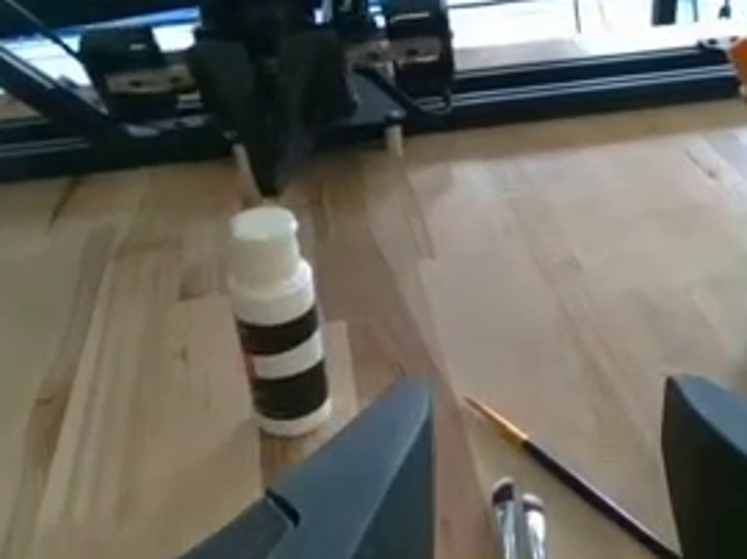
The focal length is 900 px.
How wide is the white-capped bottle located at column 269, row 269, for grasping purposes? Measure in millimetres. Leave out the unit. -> 31
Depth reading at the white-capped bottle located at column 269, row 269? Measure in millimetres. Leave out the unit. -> 347
